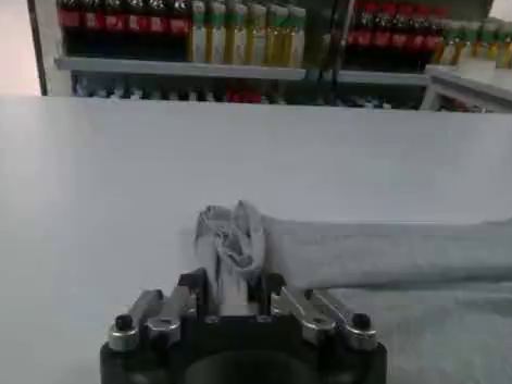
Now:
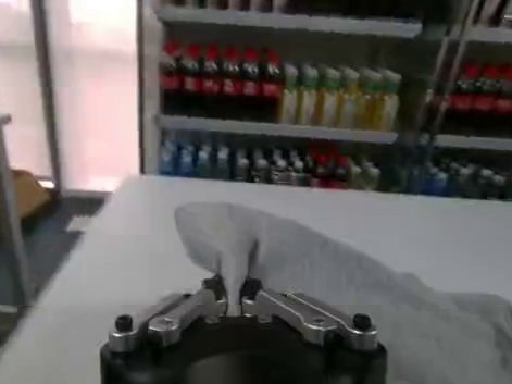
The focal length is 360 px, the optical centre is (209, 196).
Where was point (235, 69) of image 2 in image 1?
[139, 3]
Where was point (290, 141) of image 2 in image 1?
[205, 83]
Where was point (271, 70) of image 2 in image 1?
[177, 4]
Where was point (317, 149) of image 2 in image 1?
[233, 90]
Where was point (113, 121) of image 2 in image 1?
[21, 71]
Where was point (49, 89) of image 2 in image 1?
out of view
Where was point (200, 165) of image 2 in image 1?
hidden
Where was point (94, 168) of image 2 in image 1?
hidden
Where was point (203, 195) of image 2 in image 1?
[74, 109]
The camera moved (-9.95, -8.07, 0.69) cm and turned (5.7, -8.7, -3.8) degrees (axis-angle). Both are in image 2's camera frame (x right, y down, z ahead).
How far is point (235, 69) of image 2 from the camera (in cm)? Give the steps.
In image 1: (139, 3)
Lens distortion: small
With the camera's turn undone = (139, 3) rotated by (-5.7, 8.7, 3.8) degrees = (207, 47)
Shift in x = 207 − 235 = -28 px
Pixels from centre = 207 − 209 = -2 px
Depth = (focal length × move right − pixels from centre × move ahead) ÷ shift = (360 × (-9.95) − (-2) × 0.69) ÷ (-28) = (-3582 − (-1.38)) ÷ (-28) = -3580.62 ÷ (-28) = 127.9 cm
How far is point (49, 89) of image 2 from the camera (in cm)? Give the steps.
In image 1: out of view, so can't triangulate
Estimated depth ≈ 188.2 cm
